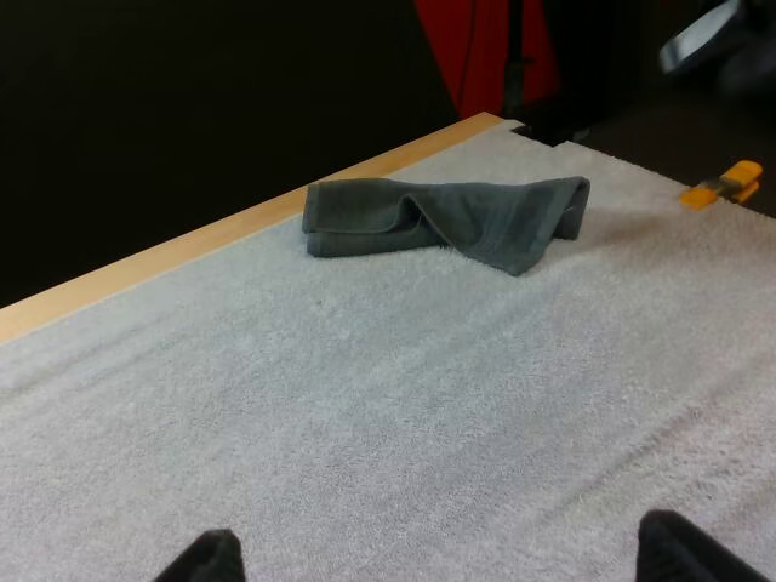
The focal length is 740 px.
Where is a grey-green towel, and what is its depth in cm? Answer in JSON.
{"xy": [502, 227], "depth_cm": 65.2}
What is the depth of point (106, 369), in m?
0.553
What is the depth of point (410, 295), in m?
0.596
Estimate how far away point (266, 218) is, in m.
0.723
